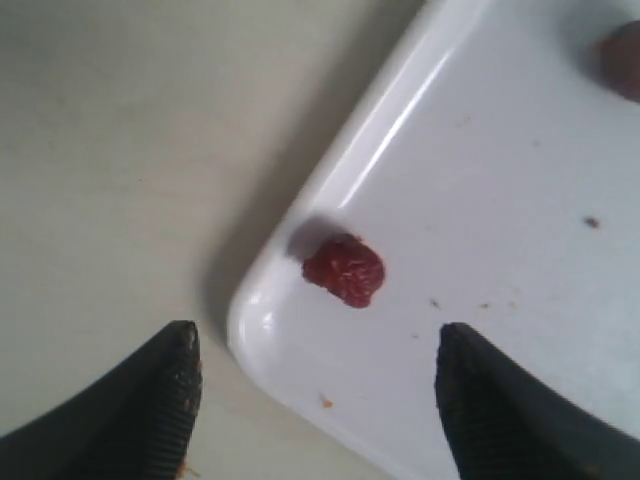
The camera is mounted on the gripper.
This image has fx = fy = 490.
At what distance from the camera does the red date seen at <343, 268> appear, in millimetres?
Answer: 173 millimetres
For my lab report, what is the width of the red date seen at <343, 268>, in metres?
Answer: 0.026 metres
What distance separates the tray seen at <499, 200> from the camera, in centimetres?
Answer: 18.4 centimetres
